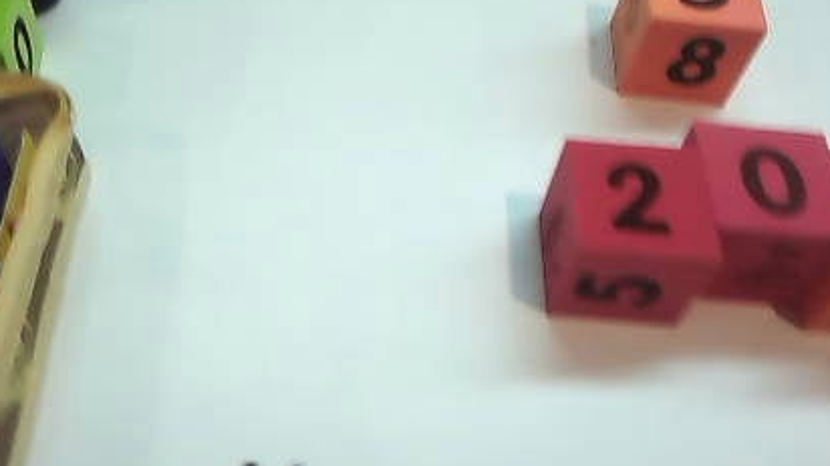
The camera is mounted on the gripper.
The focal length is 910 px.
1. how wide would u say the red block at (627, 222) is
about 0.068m
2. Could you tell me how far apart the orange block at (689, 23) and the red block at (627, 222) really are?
about 0.115m
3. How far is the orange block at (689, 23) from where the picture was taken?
about 0.394m
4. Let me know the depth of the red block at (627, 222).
about 0.324m
